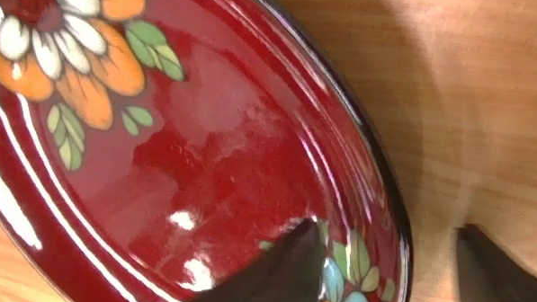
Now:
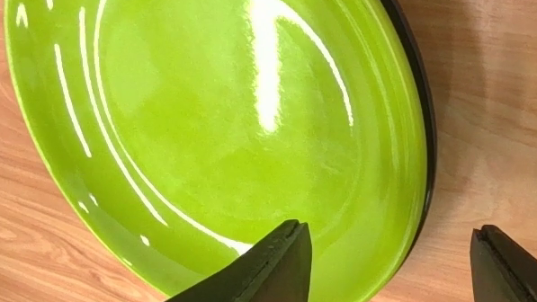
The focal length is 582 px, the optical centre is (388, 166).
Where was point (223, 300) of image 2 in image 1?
on the gripper
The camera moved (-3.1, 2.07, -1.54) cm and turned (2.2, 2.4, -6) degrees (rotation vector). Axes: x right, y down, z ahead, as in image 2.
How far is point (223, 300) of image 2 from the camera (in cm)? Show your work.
In image 1: it moves with the camera, so can't triangulate
Depth by eye ≈ 9.2 cm
